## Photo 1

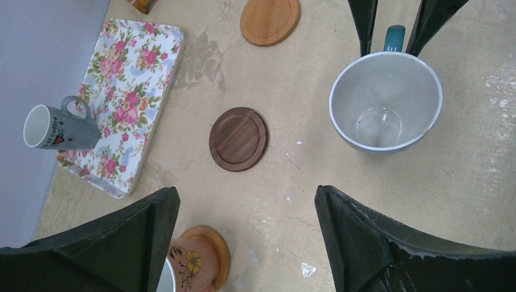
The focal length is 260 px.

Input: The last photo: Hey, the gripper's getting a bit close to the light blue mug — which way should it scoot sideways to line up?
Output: left
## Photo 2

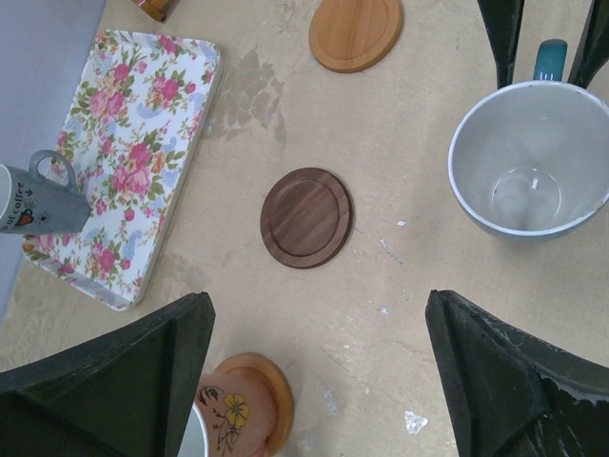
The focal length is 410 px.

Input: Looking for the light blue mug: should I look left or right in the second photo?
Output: left
